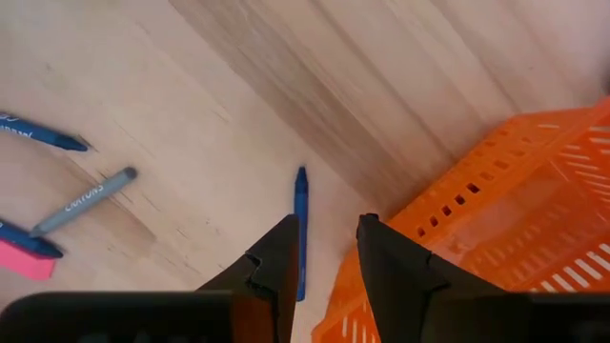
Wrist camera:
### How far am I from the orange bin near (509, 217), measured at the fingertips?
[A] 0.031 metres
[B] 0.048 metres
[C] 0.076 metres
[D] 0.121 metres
D

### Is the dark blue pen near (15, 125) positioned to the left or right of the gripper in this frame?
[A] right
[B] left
B

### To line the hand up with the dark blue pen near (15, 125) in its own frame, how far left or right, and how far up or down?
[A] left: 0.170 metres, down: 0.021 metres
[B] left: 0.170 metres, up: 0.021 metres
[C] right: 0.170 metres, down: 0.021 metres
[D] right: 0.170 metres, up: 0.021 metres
B

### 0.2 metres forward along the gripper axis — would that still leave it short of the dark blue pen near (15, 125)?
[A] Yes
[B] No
B

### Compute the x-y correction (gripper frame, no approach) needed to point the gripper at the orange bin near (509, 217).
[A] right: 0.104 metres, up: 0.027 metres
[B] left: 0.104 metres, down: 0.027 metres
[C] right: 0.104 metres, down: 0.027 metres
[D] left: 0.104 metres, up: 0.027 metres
C

